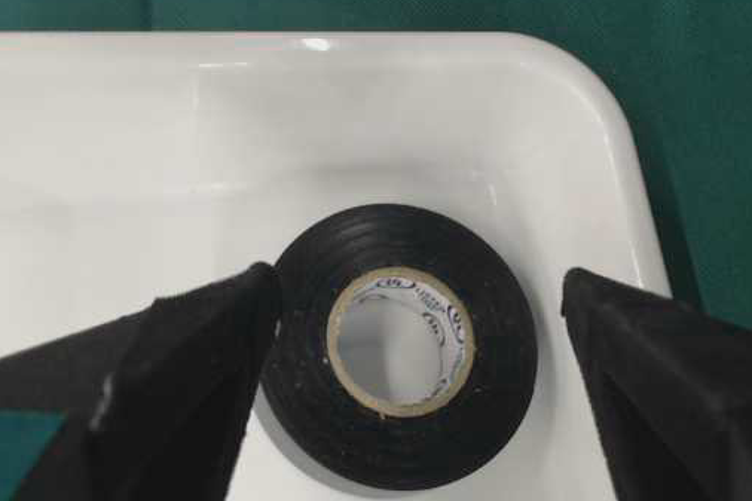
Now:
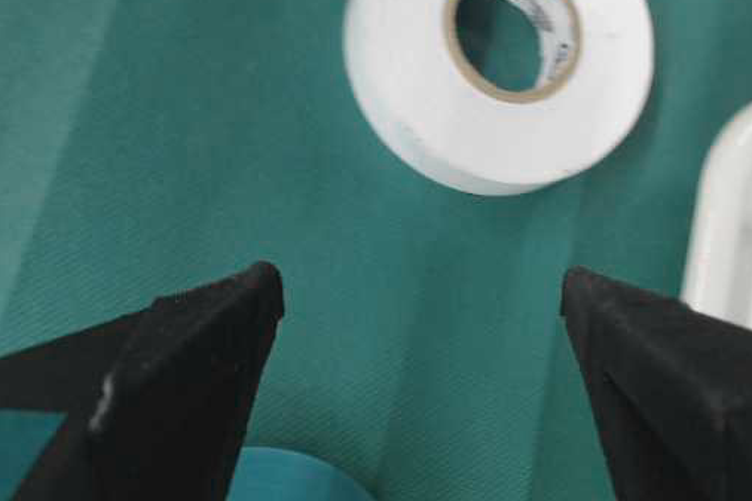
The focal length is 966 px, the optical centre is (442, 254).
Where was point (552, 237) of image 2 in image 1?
out of view
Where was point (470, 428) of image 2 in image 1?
out of view
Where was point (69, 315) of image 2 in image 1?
out of view
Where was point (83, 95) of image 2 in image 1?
out of view
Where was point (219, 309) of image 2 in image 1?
on the gripper
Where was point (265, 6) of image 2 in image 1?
out of view
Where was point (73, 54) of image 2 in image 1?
out of view
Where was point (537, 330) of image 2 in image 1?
out of view
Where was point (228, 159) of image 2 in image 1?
out of view
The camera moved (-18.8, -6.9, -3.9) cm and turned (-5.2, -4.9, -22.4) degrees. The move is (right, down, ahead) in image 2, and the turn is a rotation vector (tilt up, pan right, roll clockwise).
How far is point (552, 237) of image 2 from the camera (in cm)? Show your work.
Same point in image 1: out of view, so can't triangulate
Depth ≈ 25.4 cm
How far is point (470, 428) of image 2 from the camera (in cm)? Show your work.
Same point in image 1: out of view, so can't triangulate
Depth ≈ 24.0 cm
